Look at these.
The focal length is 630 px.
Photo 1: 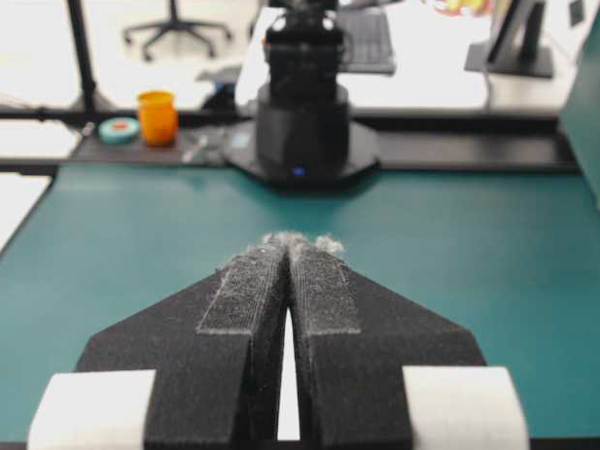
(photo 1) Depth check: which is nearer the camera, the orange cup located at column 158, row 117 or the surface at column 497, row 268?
surface at column 497, row 268
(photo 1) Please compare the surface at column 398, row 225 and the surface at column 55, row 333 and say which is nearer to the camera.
surface at column 55, row 333
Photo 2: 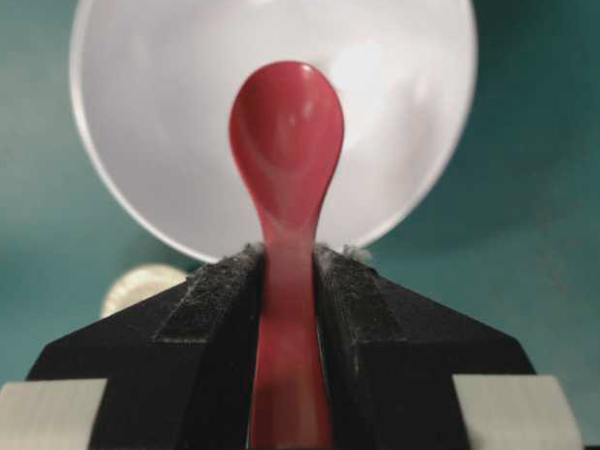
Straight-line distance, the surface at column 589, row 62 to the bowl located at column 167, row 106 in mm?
178
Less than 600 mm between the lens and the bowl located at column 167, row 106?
yep
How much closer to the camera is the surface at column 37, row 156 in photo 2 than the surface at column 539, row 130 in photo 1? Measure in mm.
678
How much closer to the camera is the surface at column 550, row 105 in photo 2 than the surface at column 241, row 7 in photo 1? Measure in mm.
2123
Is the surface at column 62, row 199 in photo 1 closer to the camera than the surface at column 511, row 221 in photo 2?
nope
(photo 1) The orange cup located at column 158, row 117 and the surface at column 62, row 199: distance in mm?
190
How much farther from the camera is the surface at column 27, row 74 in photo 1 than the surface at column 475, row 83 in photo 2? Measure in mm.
920
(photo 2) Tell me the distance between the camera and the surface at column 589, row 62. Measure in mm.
264
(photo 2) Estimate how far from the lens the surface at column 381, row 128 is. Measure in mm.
269
